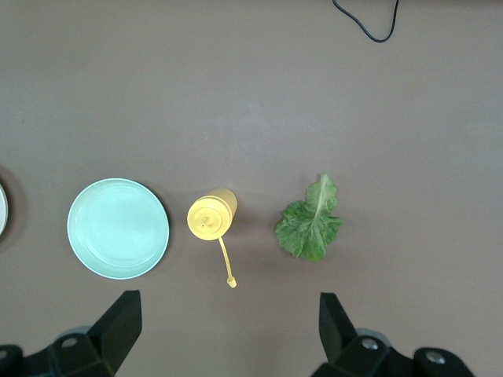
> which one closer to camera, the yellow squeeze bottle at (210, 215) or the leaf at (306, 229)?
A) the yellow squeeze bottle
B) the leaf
A)
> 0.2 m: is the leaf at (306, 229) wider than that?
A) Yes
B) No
B)
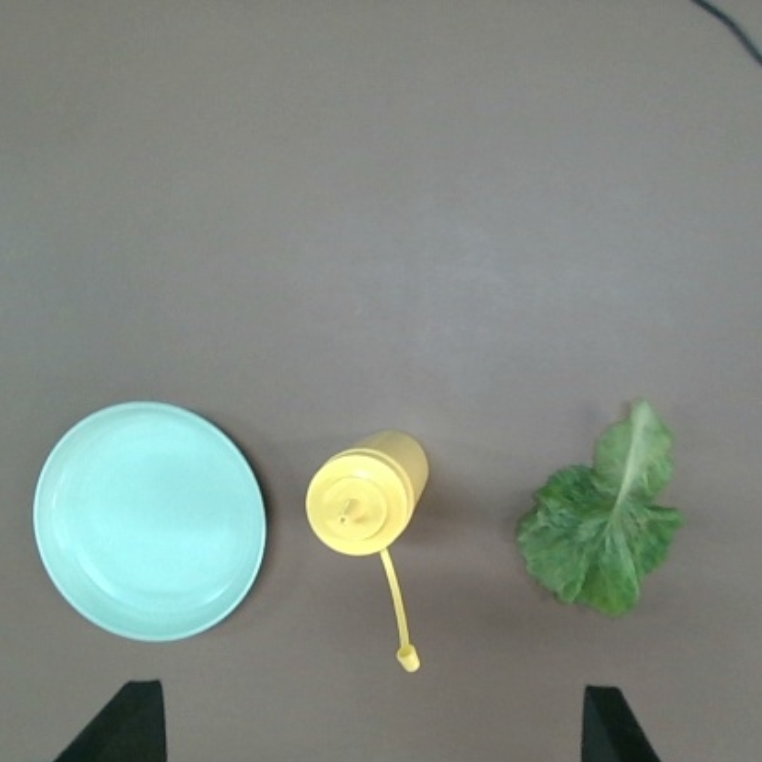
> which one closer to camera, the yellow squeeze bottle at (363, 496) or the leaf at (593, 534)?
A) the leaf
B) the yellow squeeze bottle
B)
